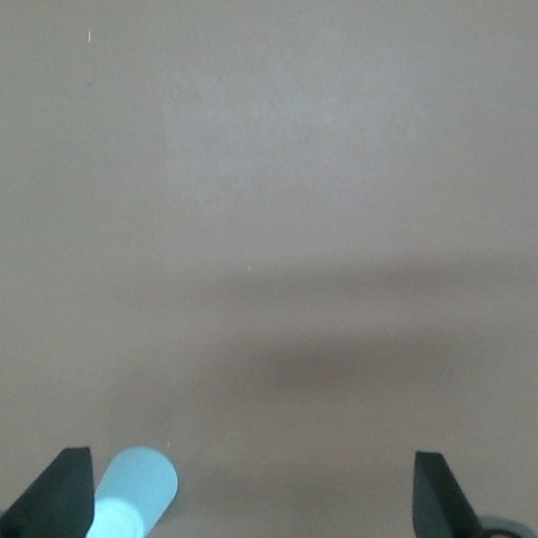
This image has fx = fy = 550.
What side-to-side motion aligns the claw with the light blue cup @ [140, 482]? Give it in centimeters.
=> About 13.3 cm to the left, I think.
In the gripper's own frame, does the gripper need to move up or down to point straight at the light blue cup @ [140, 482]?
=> Move down.
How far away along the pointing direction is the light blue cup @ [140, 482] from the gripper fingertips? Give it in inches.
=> 13.2 in forward.
